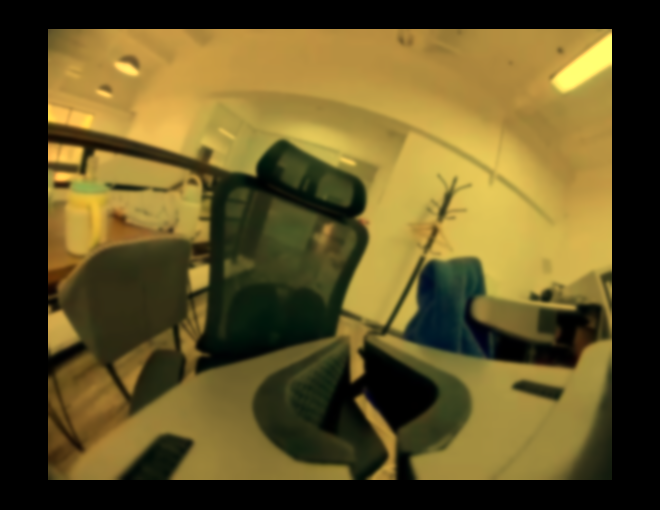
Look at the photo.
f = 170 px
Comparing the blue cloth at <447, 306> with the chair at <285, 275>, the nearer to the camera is the blue cloth.
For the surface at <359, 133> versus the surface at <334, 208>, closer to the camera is the surface at <334, 208>.
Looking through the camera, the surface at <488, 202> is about 1.288 metres away.
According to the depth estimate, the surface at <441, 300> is 0.105 metres from the camera.
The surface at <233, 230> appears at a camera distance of 0.437 metres.
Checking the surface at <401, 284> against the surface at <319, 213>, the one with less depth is the surface at <319, 213>.
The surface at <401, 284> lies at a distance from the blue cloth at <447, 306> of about 1.685 metres.
